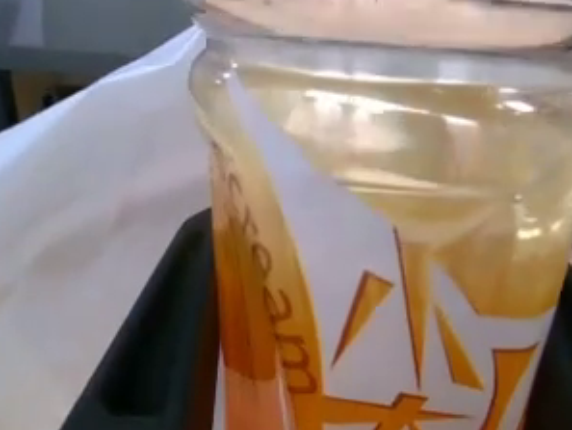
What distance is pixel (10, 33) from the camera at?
Roughly 428 millimetres.
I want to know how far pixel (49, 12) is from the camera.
Roughly 418 millimetres.
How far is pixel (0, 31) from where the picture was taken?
Roughly 430 millimetres.
